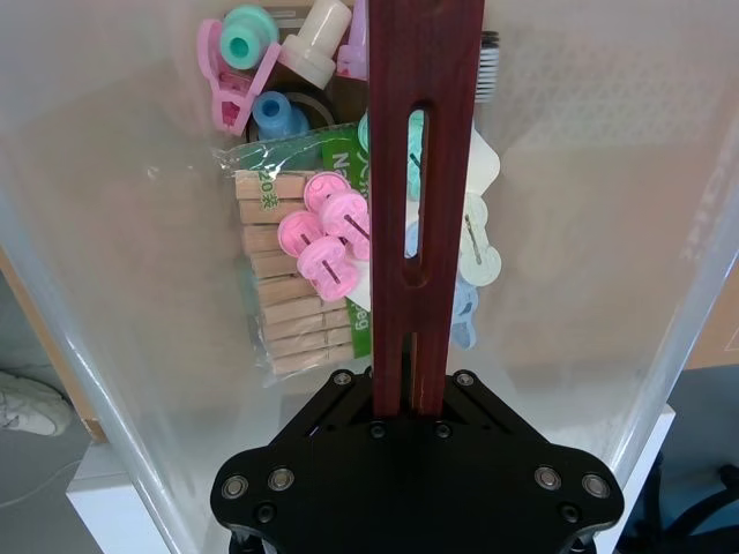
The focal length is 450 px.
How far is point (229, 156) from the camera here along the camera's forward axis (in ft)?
0.733

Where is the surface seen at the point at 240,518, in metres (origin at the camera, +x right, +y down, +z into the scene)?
(-0.029, 0.055, 0.102)

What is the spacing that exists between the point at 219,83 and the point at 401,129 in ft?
0.512

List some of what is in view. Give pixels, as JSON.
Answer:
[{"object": "handle", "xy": [422, 173]}]

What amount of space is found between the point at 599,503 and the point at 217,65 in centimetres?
21.9

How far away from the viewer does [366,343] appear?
0.293m

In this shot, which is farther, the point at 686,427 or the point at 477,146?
the point at 686,427

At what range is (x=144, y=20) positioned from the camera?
211 mm

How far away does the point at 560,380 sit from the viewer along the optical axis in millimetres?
383

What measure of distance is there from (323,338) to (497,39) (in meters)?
0.195

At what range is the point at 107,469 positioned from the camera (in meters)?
0.356

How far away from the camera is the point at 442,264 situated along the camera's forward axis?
0.107 metres

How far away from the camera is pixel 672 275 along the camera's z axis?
0.345 metres

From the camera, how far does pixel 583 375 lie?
38.5cm

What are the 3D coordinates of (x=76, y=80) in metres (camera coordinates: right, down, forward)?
(-0.143, -0.097, 0.221)

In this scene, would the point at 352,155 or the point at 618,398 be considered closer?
the point at 352,155

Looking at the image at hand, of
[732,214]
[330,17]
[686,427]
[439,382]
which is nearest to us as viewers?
[439,382]

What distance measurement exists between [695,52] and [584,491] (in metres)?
0.270
